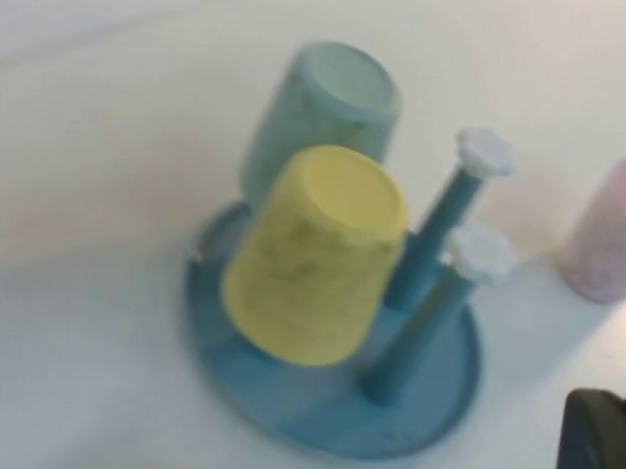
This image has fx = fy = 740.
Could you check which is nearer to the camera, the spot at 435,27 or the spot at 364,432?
spot at 364,432
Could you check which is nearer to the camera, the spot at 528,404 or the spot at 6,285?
spot at 6,285
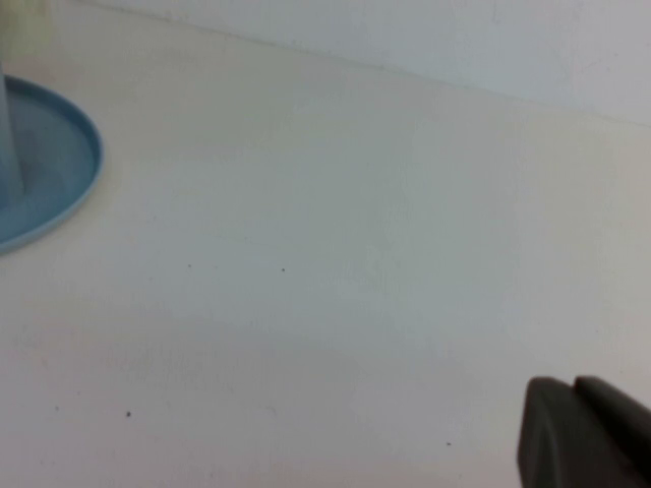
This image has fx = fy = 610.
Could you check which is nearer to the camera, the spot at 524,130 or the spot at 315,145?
spot at 315,145
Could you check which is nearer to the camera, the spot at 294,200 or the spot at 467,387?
spot at 467,387
